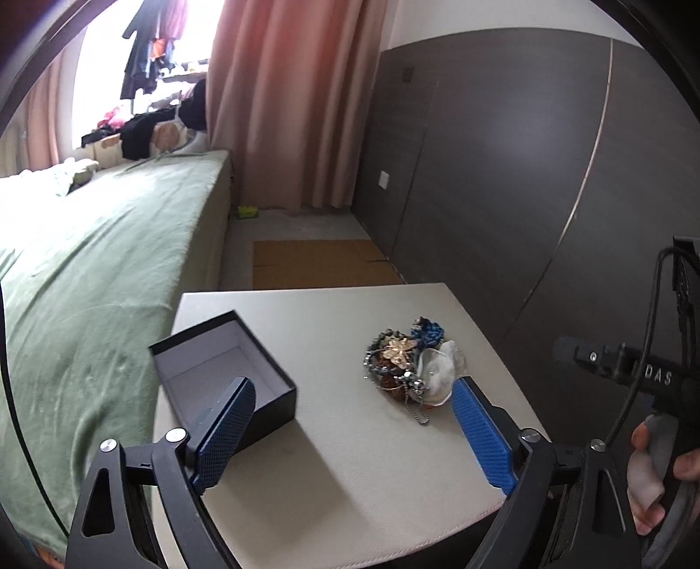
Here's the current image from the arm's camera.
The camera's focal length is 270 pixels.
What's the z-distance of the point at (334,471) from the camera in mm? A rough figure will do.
Roughly 209 millimeters

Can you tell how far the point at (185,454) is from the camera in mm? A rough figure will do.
Roughly 61 millimeters

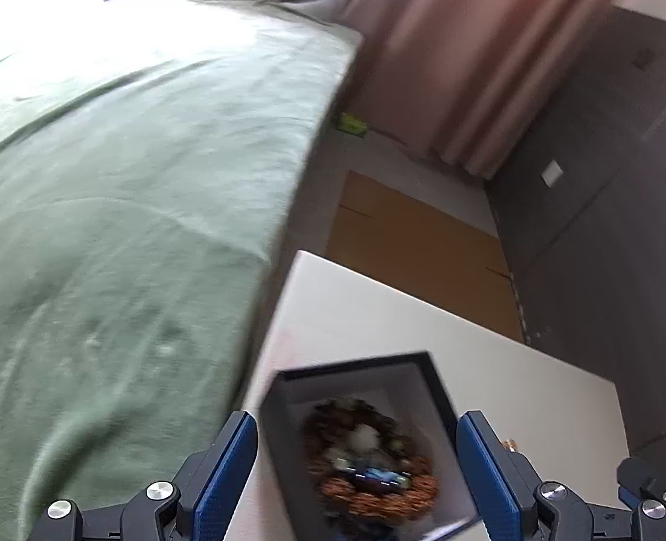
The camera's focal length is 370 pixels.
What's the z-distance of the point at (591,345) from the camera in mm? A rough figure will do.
Roughly 775 millimeters

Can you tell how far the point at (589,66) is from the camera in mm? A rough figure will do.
Roughly 1053 millimeters

